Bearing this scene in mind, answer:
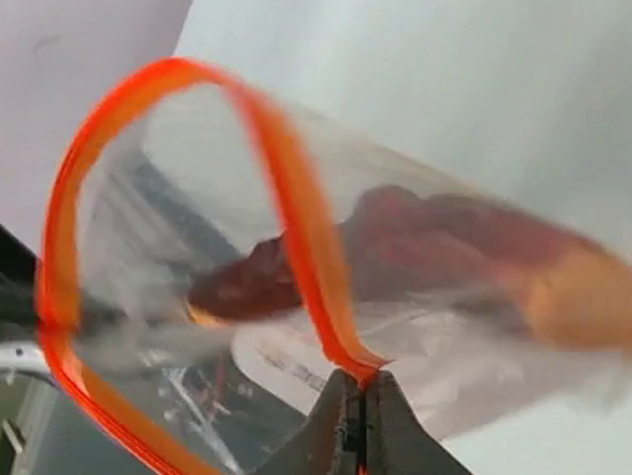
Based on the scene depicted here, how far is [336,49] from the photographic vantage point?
2.063 feet

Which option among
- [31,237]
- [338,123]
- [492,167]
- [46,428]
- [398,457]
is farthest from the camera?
[46,428]

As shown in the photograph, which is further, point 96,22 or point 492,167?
point 96,22

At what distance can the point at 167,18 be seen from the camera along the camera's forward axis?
0.840 meters

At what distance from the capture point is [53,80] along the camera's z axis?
80.9 centimetres

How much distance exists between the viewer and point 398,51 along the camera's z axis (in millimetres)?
573

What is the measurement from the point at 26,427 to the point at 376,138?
2.619 feet

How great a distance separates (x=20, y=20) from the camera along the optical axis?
76.3 centimetres

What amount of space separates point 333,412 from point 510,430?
15.07 inches

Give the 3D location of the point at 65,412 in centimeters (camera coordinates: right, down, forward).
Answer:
(-34.4, 24.3, 98.1)

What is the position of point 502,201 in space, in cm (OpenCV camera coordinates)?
(12.9, -2.5, 47.9)

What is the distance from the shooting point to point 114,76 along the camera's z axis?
843 mm

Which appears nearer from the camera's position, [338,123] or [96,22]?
[338,123]

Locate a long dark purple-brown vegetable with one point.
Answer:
(418, 248)

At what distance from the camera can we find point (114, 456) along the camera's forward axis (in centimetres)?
86.2

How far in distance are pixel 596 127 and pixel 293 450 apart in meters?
0.398

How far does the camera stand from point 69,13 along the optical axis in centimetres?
78.3

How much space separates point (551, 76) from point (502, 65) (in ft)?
0.135
